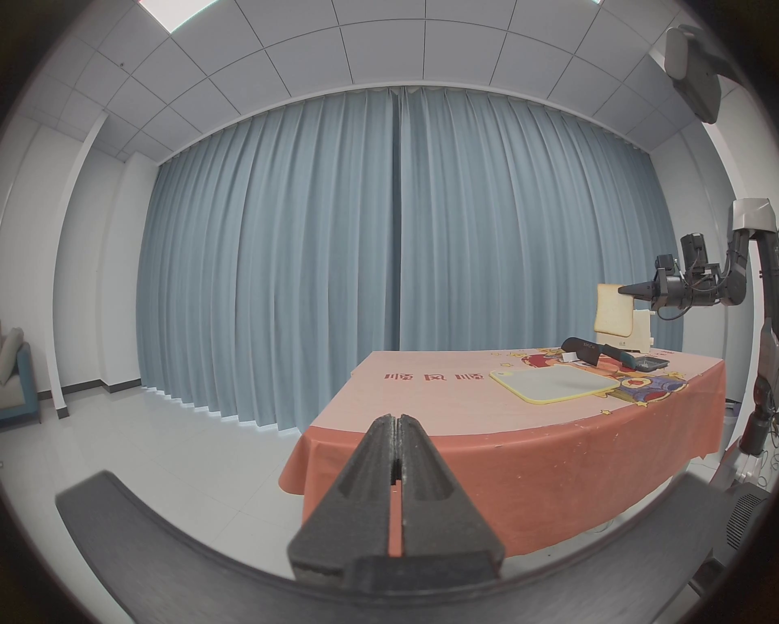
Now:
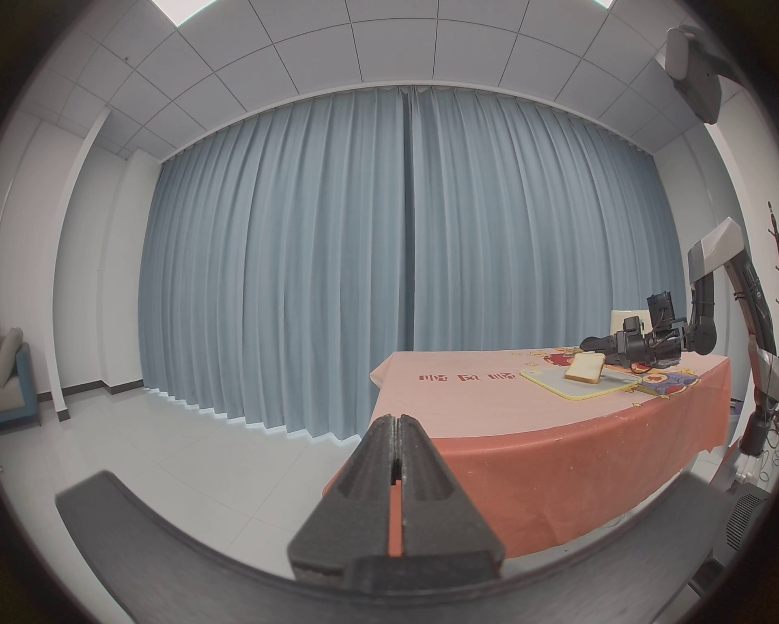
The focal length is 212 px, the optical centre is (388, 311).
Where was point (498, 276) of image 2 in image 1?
[486, 276]
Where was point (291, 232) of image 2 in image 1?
[281, 234]
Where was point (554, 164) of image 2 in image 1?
[545, 163]
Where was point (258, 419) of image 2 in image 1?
[251, 417]
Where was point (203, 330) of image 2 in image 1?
[197, 330]
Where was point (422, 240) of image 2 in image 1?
[409, 240]
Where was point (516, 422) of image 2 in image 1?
[462, 424]
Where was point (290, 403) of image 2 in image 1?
[281, 401]
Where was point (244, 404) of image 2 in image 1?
[237, 402]
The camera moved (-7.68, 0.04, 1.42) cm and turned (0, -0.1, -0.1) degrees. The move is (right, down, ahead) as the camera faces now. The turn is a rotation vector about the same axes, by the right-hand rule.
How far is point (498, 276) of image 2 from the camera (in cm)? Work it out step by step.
In image 1: (486, 276)
Lens distortion: too large to triangulate
Depth by eye ~ 124.4 cm
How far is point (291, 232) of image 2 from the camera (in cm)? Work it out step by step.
In image 1: (281, 234)
Lens distortion: too large to triangulate
Depth by eye ~ 134.3 cm
